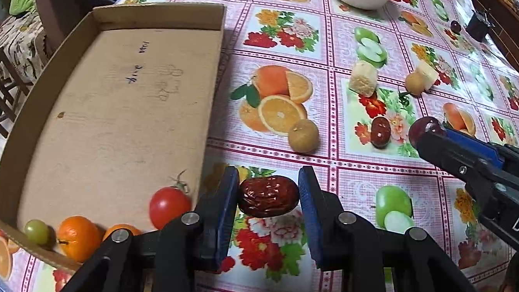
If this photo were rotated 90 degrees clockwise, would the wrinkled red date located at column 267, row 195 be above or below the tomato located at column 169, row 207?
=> below
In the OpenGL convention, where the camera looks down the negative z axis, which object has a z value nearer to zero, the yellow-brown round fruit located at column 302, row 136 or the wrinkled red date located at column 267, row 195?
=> the wrinkled red date
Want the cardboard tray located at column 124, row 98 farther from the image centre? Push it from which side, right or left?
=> right
